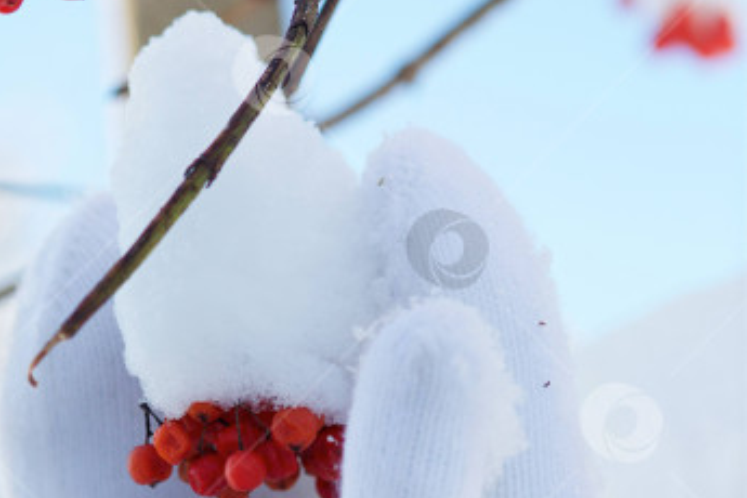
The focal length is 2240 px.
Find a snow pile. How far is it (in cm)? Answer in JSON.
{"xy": [239, 239], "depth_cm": 56.1}
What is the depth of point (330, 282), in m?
0.578
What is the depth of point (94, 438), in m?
0.657
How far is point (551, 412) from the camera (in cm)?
58.8
